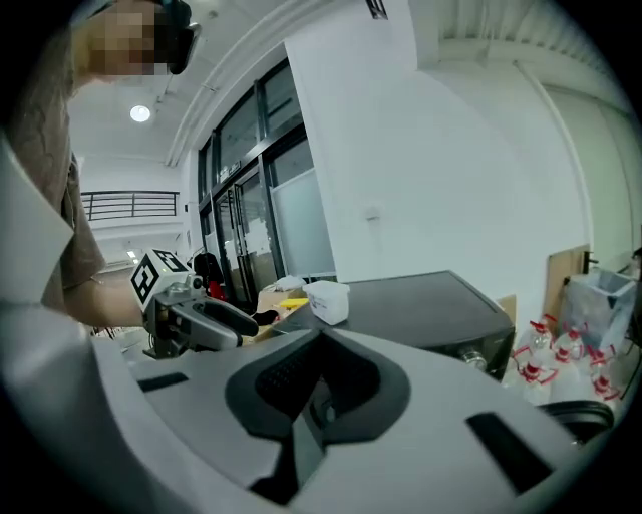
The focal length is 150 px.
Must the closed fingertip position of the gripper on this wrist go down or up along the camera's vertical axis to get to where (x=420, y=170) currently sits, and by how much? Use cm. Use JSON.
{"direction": "up", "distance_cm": 61.6}

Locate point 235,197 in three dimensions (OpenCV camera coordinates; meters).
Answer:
(-1.460, -0.979, 2.298)

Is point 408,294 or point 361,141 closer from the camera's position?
point 408,294

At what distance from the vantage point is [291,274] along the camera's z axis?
1.98 metres

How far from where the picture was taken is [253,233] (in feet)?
7.35

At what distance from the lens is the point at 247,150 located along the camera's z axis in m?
2.21

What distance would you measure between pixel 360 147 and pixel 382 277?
3.304ft

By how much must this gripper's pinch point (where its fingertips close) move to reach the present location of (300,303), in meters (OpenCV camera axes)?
(-0.140, 0.303, 0.953)

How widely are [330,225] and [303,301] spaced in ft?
2.09

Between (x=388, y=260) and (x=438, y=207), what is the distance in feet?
1.64

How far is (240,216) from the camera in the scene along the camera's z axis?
233.6cm

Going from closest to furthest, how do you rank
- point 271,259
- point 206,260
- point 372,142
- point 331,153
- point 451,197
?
point 451,197
point 372,142
point 331,153
point 271,259
point 206,260

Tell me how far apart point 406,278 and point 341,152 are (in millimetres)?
1056

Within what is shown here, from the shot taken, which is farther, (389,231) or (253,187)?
(253,187)

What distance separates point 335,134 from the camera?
1060mm

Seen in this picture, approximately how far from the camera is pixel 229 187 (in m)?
2.38

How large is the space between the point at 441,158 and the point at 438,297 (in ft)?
3.19

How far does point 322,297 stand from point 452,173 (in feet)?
3.68

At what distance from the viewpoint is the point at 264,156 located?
187.5 centimetres

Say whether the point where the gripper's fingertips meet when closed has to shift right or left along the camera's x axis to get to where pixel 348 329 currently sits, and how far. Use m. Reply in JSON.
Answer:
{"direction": "right", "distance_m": 0.070}

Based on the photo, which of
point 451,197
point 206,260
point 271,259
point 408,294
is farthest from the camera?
point 206,260

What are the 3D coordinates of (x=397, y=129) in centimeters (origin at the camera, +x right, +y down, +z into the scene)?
(55.3, -90.1, 83.0)

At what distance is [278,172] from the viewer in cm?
195.9

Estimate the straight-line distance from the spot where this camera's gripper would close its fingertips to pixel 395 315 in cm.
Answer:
30.5

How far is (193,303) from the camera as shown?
170 mm

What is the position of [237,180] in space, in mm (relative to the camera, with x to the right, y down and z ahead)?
(-1433, -1278, 2256)

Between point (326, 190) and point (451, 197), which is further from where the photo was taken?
point (326, 190)
